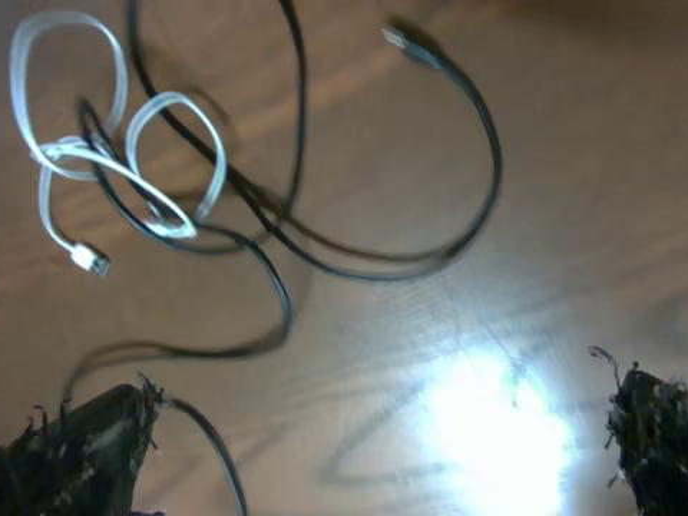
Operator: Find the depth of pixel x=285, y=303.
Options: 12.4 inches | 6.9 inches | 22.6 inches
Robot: 12.4 inches
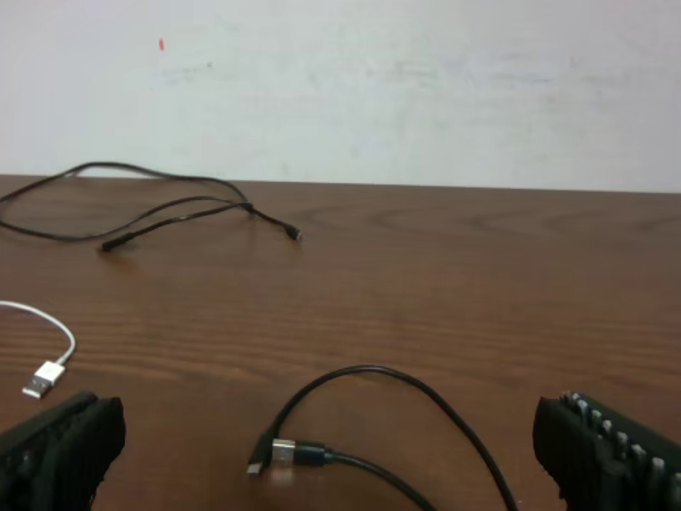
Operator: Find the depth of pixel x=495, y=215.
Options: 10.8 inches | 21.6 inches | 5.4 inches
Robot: 21.6 inches
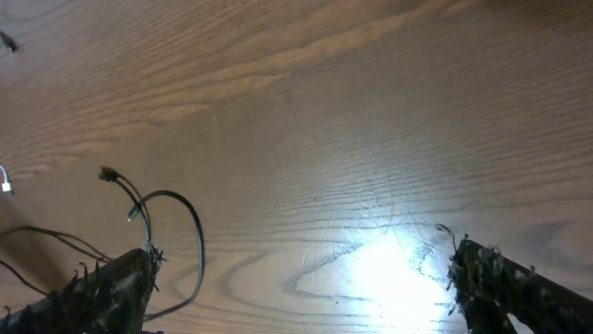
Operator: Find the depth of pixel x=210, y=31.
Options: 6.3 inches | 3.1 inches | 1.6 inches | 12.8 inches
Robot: 12.8 inches
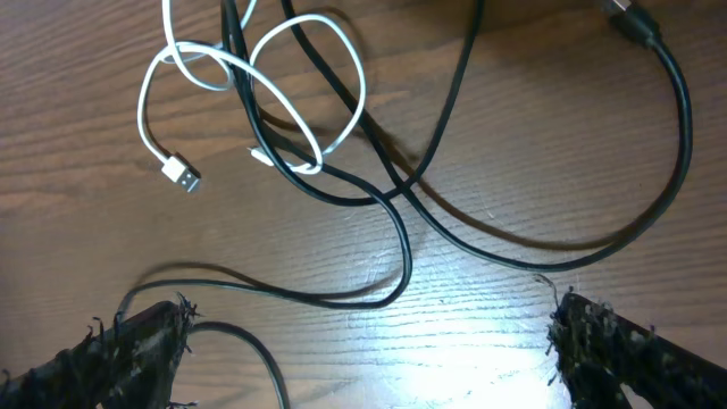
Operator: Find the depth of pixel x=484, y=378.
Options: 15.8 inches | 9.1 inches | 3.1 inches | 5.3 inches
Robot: 9.1 inches
